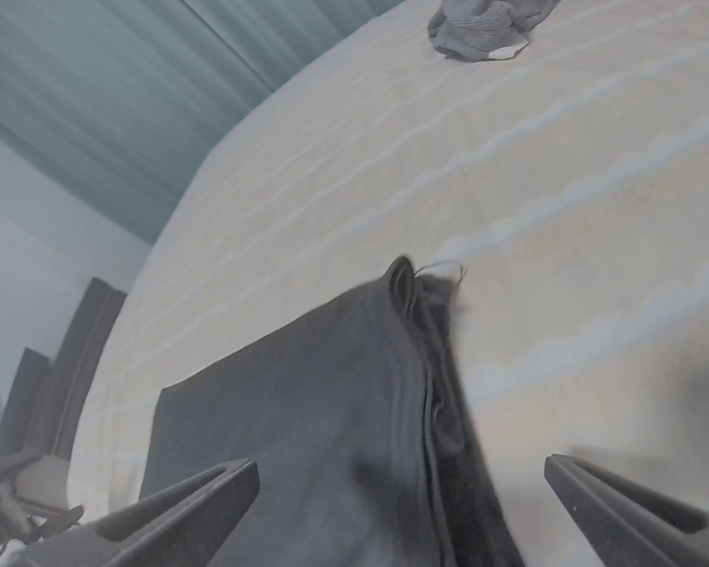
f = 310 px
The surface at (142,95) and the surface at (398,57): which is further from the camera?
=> My answer is the surface at (142,95).
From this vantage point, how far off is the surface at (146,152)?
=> It's roughly 170.9 centimeters from the lens.
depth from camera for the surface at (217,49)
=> Roughly 125.1 centimeters.
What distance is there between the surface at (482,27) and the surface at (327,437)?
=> 35.3 centimeters
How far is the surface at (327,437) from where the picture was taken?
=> I'd say 13.8 centimeters.
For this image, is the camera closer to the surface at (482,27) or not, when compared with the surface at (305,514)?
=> No.
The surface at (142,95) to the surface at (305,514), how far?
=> Roughly 204.2 centimeters.
